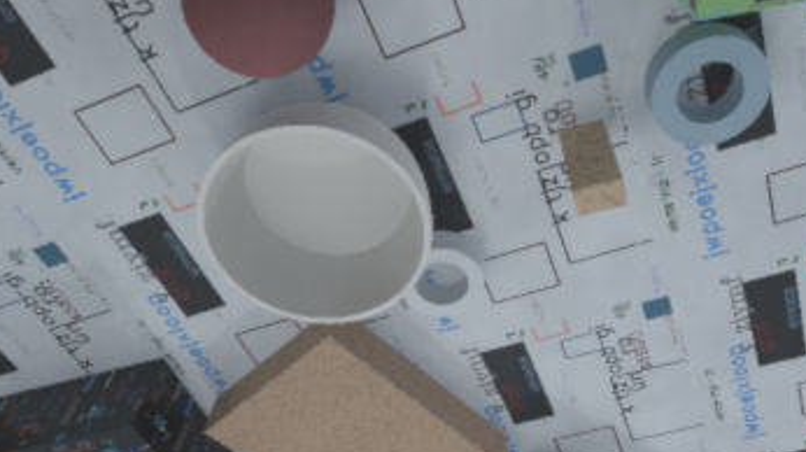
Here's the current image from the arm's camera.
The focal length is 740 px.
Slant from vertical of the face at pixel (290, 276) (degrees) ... 12°
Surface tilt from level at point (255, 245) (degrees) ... 75°
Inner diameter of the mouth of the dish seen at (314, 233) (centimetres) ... 11 centimeters
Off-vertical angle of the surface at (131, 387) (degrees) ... 0°
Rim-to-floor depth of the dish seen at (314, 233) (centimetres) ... 5 centimeters
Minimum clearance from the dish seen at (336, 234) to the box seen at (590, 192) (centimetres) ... 7 centimeters
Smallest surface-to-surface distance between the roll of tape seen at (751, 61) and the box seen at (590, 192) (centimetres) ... 2 centimeters
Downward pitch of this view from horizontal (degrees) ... 57°
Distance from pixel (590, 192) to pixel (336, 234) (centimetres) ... 16 centimeters
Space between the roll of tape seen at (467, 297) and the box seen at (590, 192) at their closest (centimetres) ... 7 centimeters
